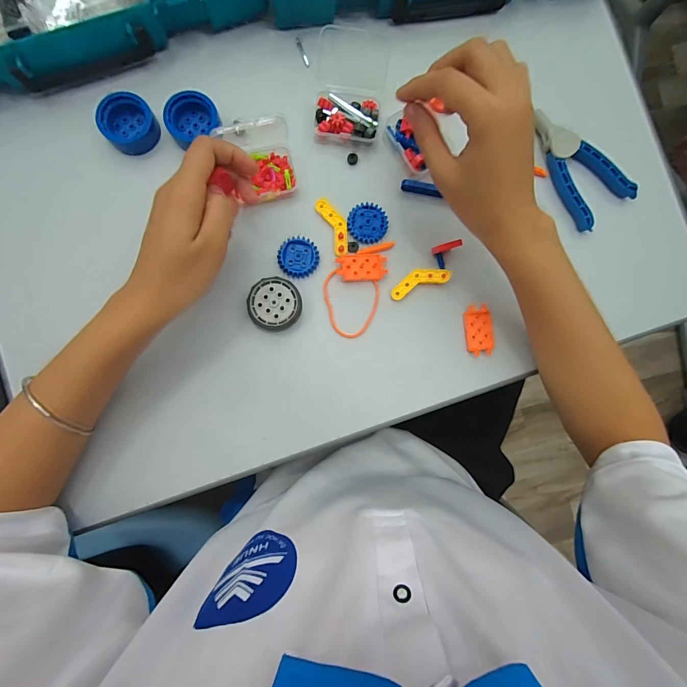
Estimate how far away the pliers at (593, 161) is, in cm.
34.1
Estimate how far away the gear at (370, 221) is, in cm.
33.3
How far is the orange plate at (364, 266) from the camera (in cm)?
33.0
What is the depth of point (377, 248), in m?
0.333
